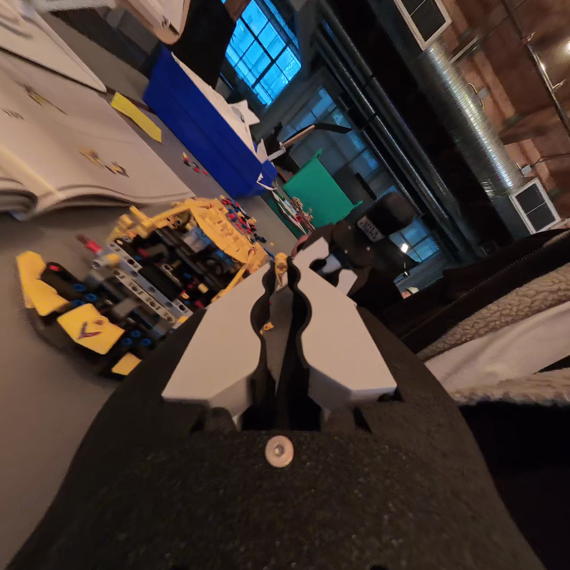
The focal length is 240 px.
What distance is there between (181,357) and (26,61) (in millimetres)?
423

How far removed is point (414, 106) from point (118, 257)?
5.701 meters

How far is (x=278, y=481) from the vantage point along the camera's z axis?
0.045 m

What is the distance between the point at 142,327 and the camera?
0.501 ft

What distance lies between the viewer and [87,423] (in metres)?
0.122

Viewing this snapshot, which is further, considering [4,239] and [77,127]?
[77,127]

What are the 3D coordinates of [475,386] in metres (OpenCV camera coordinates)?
(0.183, 0.098, 0.229)

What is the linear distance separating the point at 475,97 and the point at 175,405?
4.192 m

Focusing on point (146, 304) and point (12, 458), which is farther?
point (146, 304)

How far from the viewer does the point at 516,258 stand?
342 millimetres

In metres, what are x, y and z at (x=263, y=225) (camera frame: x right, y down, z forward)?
(-0.055, -0.155, 0.618)

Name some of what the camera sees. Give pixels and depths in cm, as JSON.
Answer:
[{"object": "green bin", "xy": [317, 191], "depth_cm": 141.5}, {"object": "blue bin", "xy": [210, 135], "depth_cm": 49.8}, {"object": "open instruction booklet", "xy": [61, 148], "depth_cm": 19.6}]

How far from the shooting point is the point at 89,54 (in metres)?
0.421

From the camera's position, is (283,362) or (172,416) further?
(283,362)

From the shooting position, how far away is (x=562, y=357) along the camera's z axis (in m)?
0.217

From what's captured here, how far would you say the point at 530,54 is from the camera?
205.3 centimetres

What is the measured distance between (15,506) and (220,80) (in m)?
5.649

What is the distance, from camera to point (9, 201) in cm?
14.0
